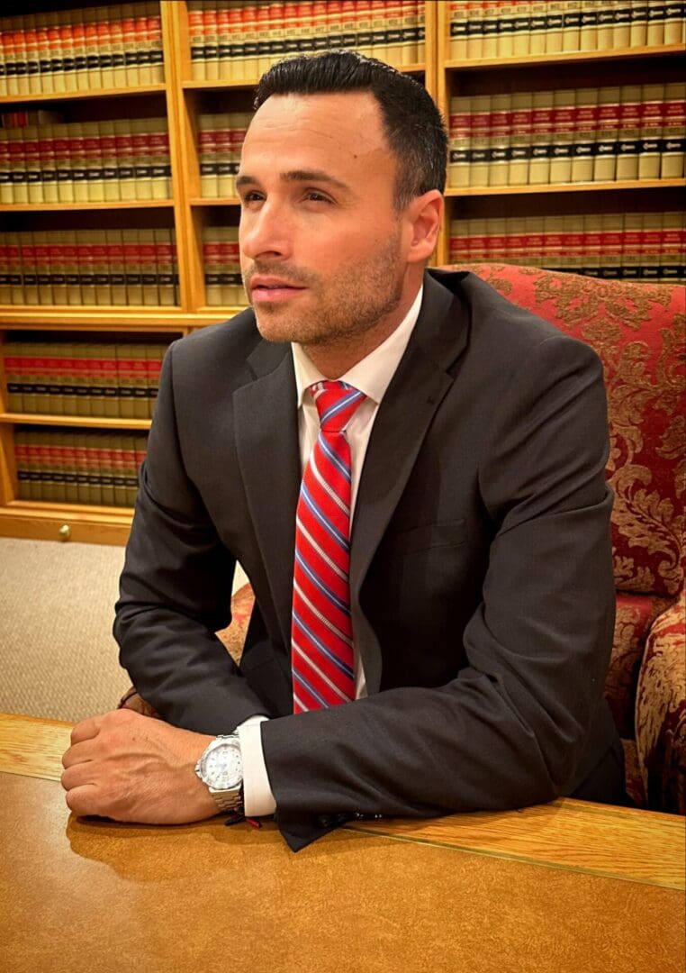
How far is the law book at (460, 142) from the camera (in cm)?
306.4
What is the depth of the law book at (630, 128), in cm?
290.8
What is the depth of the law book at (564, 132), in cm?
297.3
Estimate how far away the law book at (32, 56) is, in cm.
340.4
